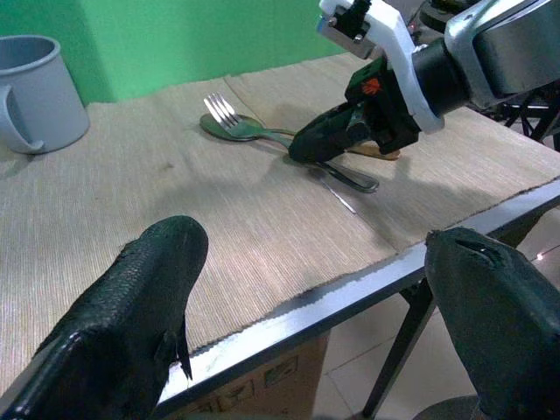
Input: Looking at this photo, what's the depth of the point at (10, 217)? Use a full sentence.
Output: From the lens, the point at (10, 217) is about 27.1 cm away.
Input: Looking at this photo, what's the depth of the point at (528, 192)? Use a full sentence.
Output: From the lens, the point at (528, 192) is about 29.2 cm away.
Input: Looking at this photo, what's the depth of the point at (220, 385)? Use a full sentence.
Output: From the lens, the point at (220, 385) is about 19.3 cm away.
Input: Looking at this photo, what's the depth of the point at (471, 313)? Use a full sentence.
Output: From the lens, the point at (471, 313) is about 7.8 cm away.
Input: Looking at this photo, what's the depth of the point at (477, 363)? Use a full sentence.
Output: From the lens, the point at (477, 363) is about 7.7 cm away.
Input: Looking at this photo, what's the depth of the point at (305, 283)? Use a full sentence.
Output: From the lens, the point at (305, 283) is about 22.6 cm away.
